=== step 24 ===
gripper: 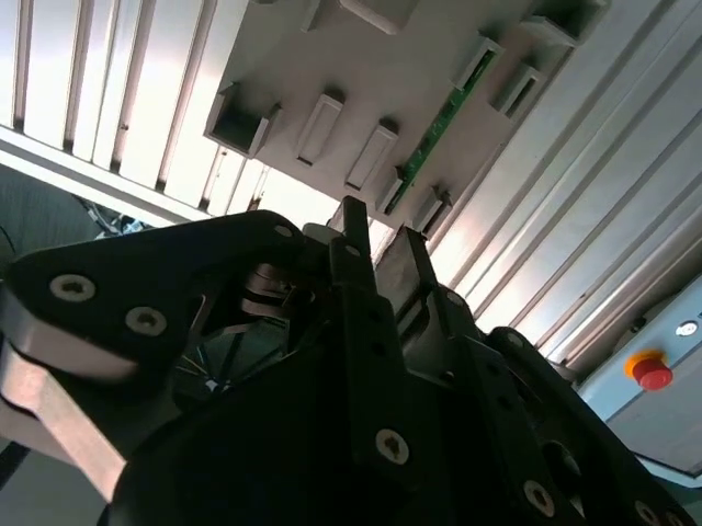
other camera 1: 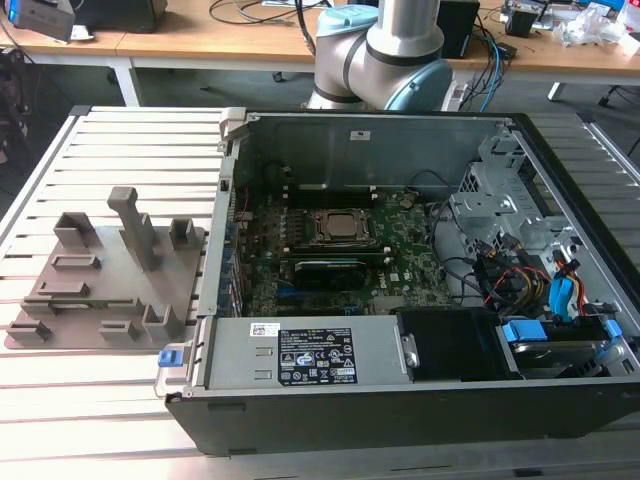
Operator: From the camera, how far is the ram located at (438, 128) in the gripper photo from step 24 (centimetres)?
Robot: The range from the camera to the ram located at (438, 128) in the gripper photo from step 24 is 31.7 cm.
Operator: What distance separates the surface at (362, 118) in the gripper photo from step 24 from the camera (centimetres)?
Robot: Seen from the camera, the surface at (362, 118) in the gripper photo from step 24 lies at a depth of 33.0 cm.
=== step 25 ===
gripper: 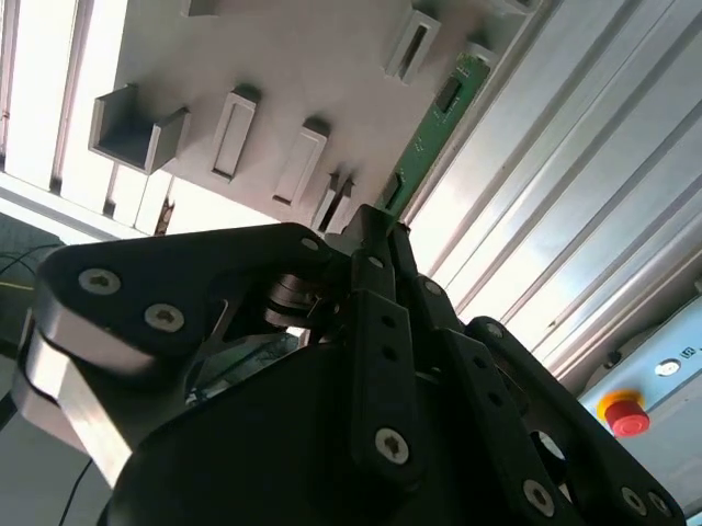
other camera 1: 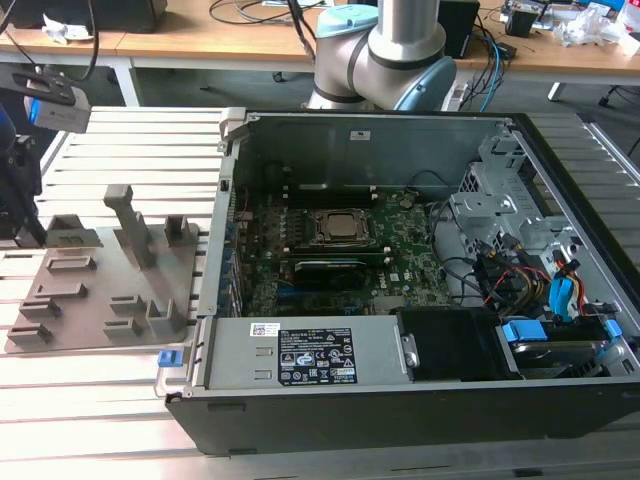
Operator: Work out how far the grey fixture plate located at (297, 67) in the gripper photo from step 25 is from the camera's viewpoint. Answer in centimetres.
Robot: The grey fixture plate located at (297, 67) in the gripper photo from step 25 has a depth from the camera of 26.0 cm.
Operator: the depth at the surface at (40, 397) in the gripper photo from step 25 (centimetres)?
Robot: The z-distance from the camera to the surface at (40, 397) in the gripper photo from step 25 is 8.0 cm.
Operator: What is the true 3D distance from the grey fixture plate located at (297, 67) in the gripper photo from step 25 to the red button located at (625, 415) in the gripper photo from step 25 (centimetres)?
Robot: Going straight from the grey fixture plate located at (297, 67) in the gripper photo from step 25 to the red button located at (625, 415) in the gripper photo from step 25 covers 34.6 cm.
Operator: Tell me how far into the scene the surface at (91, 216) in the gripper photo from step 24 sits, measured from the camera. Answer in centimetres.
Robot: In camera coordinates, the surface at (91, 216) in the gripper photo from step 24 has a depth of 132.4 cm.
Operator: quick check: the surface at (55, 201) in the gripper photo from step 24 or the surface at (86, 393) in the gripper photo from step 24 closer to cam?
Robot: Of the surface at (55, 201) in the gripper photo from step 24 and the surface at (86, 393) in the gripper photo from step 24, the one in front from the camera's view is the surface at (86, 393) in the gripper photo from step 24.
